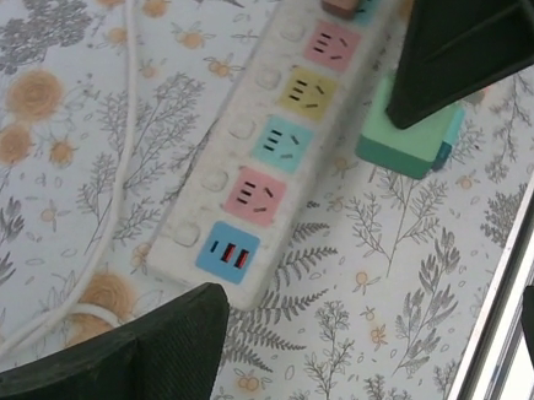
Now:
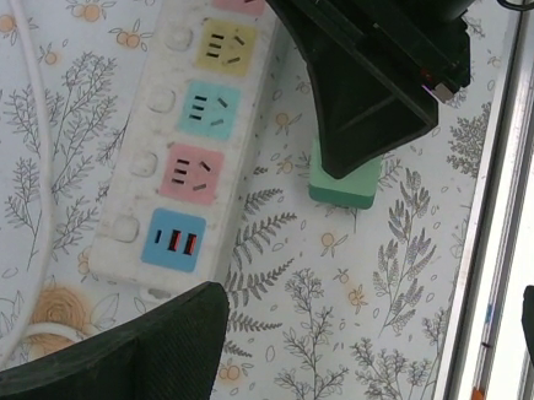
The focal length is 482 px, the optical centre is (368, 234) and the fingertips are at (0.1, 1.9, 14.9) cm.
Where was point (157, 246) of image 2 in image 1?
[211, 254]
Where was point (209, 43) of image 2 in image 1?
[293, 87]
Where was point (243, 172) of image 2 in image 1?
[300, 204]
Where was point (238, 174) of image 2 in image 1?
[296, 205]
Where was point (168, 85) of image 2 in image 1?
[251, 115]
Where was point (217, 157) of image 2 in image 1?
[281, 186]
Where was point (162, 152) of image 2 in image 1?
[233, 173]
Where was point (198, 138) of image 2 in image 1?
[267, 166]
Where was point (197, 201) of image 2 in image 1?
[255, 222]
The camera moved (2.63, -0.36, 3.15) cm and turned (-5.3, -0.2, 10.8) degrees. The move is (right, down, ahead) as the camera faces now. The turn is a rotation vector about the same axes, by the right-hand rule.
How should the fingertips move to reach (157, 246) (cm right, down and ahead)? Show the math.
Match in image 1: (211, 254)
Lens distortion: small
With the camera's turn undone = (211, 254) rotated by (5.3, 0.2, -10.8) degrees = (216, 238)
Disparity in x = 216 - 157 = 59 px
Pixels from centre = 216 - 368 = -152 px
Depth = (focal length × move right - pixels from centre × move ahead) / disparity = (482 × 2.63 - (-152) × 3.15) / 59 = (1267.66 - (-478.8)) / 59 = 1746.46 / 59 = 29.6 cm
Right of the camera = (x - centre x) × depth / focal length = (157 - 368) × 29.6 / 482 = -13.0 cm
Down from the camera = (y - centre y) × depth / focal length = (246 - 234) × 29.6 / 482 = 0.7 cm
From the fingertips = (right, down, depth) - fingertips = (-13.0, 0.7, 29.6) - (0.1, 1.9, 14.9) = (-13.1, -1.2, 14.7) cm
If I closed now, would that point be between the fingertips? no
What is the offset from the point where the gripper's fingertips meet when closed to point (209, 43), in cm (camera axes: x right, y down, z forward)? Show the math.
Match in image 1: (293, 87)
Lens distortion: small
With the camera's turn undone = (293, 87) rotated by (5.3, 0.2, -10.8) degrees = (261, 54)
Disparity in x = 261 - 209 = 52 px
Pixels from centre = 261 - 368 = -107 px
Depth = (focal length × move right - pixels from centre × move ahead) / disparity = (482 × 2.63 - (-107) × 3.15) / 52 = (1267.66 - (-337.05)) / 52 = 1604.71 / 52 = 30.9 cm
Right of the camera = (x - centre x) × depth / focal length = (209 - 368) × 30.9 / 482 = -10.2 cm
Down from the camera = (y - centre y) × depth / focal length = (43 - 234) × 30.9 / 482 = -12.2 cm
From the fingertips = (right, down, depth) - fingertips = (-10.2, -12.2, 30.9) - (0.1, 1.9, 14.9) = (-10.3, -14.1, 16.0) cm
If I closed now, would that point be between the fingertips? no
